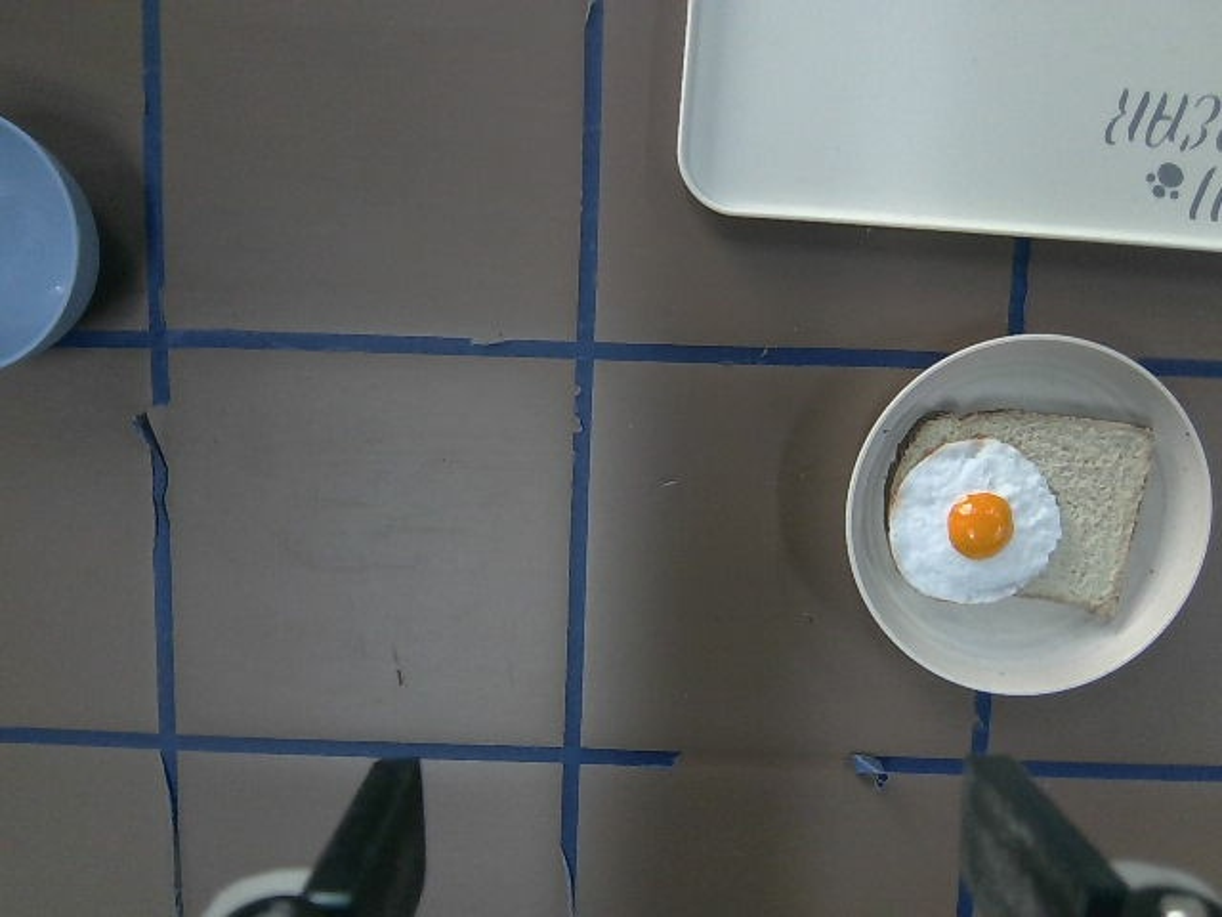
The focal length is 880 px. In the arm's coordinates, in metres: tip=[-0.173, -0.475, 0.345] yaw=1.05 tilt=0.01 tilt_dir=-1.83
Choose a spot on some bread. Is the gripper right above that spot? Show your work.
Bread: pixel (1096, 463)
Where the gripper would land: (644, 495)
Offset right in the image ≈ 0.248 m
Offset up in the image ≈ 0.018 m
Image right, in the arm's axes = (cos(yaw), sin(yaw)) = (cos(1.05), sin(1.05)) = (0.498, 0.867)
Image up, in the arm's axes = (-sin(yaw), cos(yaw)) = (-0.867, 0.498)
Move = offset right × image right + offset up × image up = 0.248 × (0.498, 0.867) + 0.018 × (-0.867, 0.498) = (0.108, 0.224) m
New position = tip + move = (-0.173, -0.475) + (0.108, 0.224) = (-0.065, -0.251) m
Length of the move = √(0.108² + 0.224²) = 0.249 m
Lined up (within 0.02 m)? 0.249 ≥ 0.02, so no
